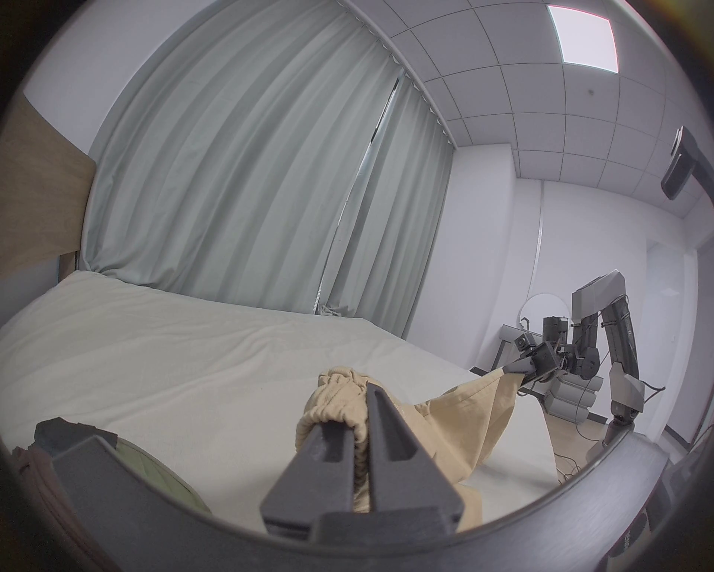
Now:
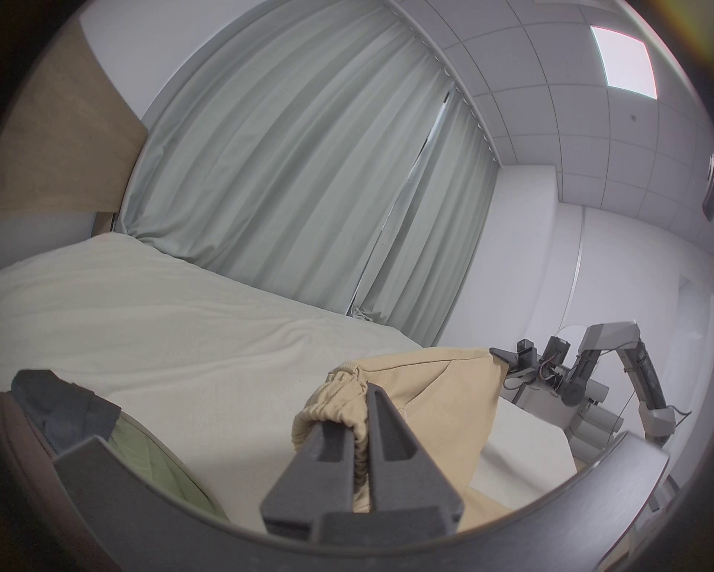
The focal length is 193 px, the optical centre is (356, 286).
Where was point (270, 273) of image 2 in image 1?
[232, 285]
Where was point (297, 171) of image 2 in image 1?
[244, 180]
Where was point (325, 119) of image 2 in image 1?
[268, 123]
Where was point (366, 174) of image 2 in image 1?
[315, 173]
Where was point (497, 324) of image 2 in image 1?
[464, 302]
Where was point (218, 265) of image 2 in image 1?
[180, 286]
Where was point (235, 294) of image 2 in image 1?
[199, 313]
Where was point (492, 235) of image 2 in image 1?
[451, 217]
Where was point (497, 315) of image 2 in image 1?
[463, 294]
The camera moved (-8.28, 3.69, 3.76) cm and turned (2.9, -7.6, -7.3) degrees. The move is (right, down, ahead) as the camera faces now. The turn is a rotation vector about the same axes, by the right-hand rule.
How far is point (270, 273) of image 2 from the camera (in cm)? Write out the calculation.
Same point in image 1: (232, 285)
Lens distortion: too large to triangulate
Depth ≈ 100.6 cm
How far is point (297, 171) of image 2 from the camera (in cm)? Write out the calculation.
Same point in image 1: (244, 180)
Lens distortion: too large to triangulate
Depth ≈ 89.5 cm
